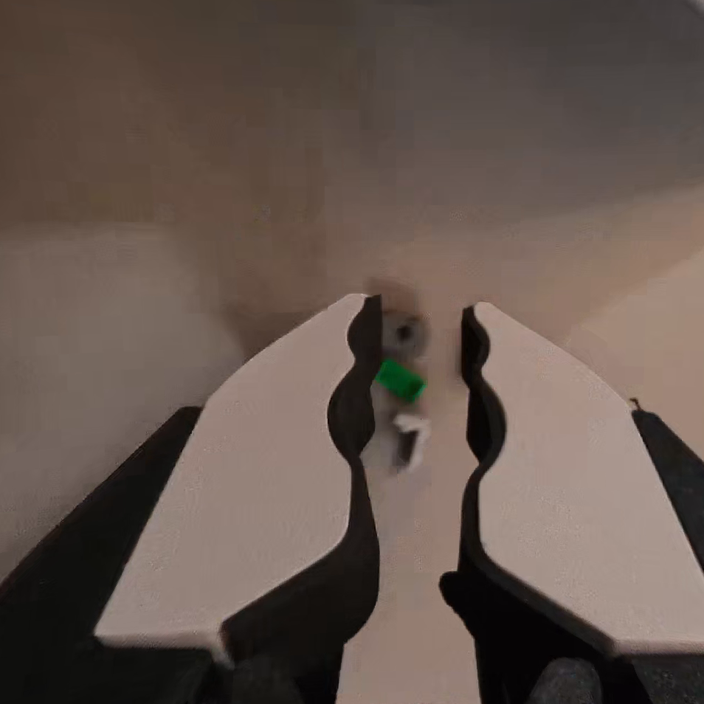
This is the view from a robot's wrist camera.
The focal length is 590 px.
Input: Can you measure the small green brick at [400, 382] to the spot at pixel [174, 136]?
Output: 9.9 centimetres.
Input: Can you measure the spot at pixel [370, 60] to the spot at pixel [302, 187]?
Output: 4.4 centimetres.
Input: Can you measure the spot at pixel [433, 693] to the spot at pixel [113, 590]?
Output: 16.0 centimetres.
Input: Can you measure the spot at pixel [406, 387] to the spot at pixel [536, 72]?
Output: 11.0 centimetres.
Input: Distance of the spot at pixel [113, 590] from the lens?
Output: 7.0 centimetres.
Input: What's the distance to the spot at pixel [174, 136] from the camera position?
Output: 18.1 centimetres.
